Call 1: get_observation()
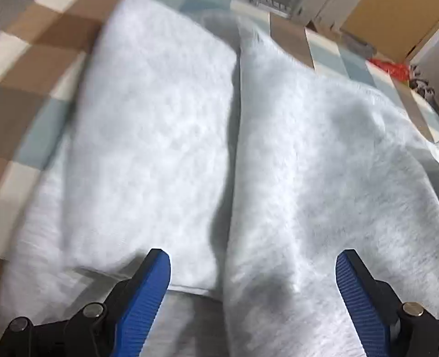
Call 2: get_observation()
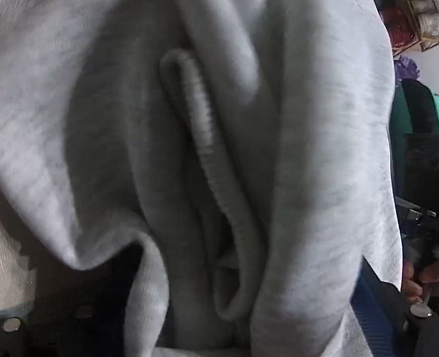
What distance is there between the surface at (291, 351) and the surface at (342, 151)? roughly 6.3 cm
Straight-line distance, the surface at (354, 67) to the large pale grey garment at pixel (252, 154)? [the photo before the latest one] roughly 27.9 cm
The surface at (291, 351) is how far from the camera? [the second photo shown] roughly 7.4 cm
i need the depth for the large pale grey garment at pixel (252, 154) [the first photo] roughly 15.3 cm
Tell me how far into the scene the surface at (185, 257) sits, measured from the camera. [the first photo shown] roughly 12.4 cm
